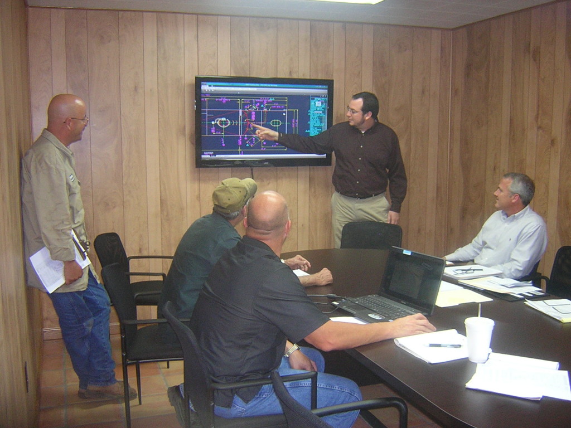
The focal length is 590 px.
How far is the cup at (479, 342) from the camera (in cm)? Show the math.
Edges: (478, 316), (478, 363)
True span ≈ 16.2 cm
Apparent span = 363 − 316 = 47 px
Distance = focal length × true span / apparent span = 590 × 16.2 / 47 = 203.4 cm
